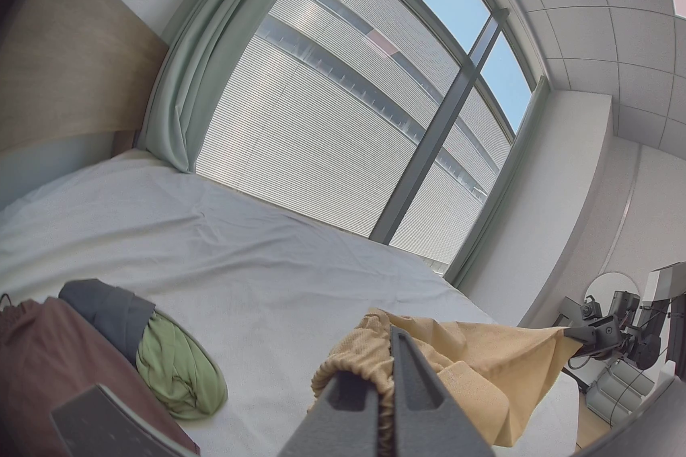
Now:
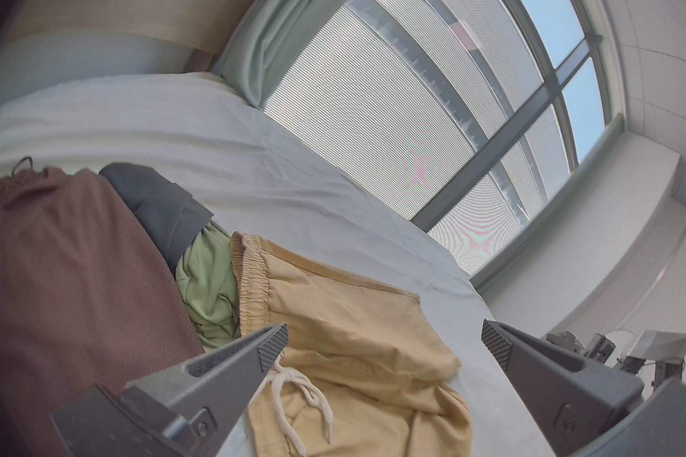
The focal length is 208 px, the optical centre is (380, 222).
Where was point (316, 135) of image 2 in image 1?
[253, 180]
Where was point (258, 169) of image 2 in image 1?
[193, 241]
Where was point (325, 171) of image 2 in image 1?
[268, 215]
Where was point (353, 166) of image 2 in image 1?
[298, 199]
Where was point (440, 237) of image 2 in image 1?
[405, 241]
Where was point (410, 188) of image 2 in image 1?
[361, 203]
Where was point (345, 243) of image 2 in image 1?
[293, 288]
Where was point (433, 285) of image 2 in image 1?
[400, 295]
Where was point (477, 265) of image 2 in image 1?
[450, 255]
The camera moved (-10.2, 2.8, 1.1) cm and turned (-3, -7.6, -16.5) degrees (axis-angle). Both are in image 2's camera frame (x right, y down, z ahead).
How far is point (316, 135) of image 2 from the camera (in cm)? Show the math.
In image 1: (253, 180)
Lens distortion: too large to triangulate
Estimated depth ≈ 105.8 cm
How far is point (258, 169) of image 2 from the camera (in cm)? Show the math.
In image 1: (193, 241)
Lens distortion: too large to triangulate
Estimated depth ≈ 44.7 cm
